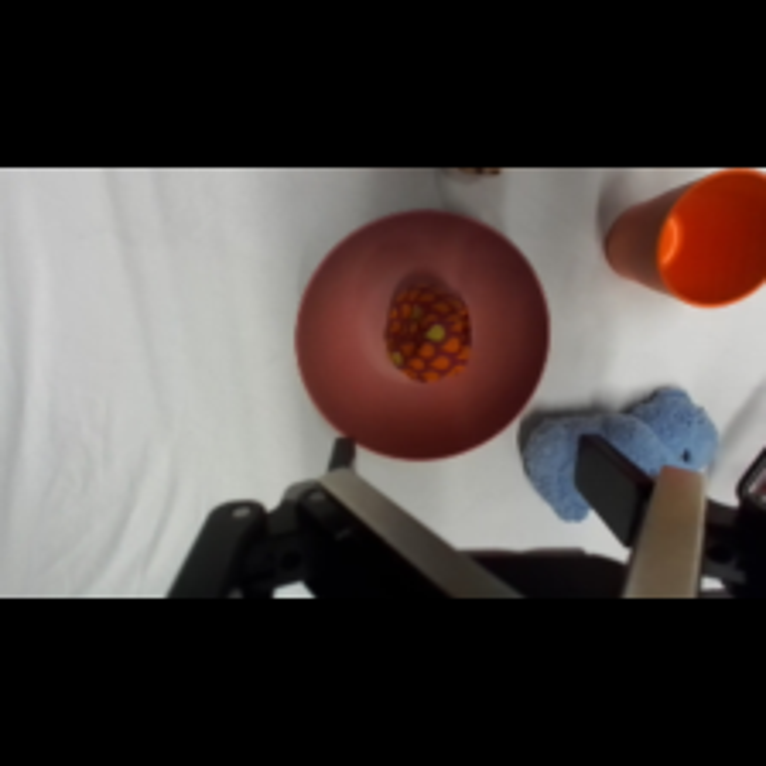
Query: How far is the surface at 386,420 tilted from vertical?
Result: 28 deg
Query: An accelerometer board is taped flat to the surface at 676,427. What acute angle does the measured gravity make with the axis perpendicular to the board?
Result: 39 deg
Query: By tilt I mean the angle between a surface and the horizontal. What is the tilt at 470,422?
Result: 63 deg
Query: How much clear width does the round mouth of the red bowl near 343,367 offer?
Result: 161 mm
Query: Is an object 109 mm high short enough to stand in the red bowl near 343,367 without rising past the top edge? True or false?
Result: false
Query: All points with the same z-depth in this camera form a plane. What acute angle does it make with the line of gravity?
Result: 73 deg
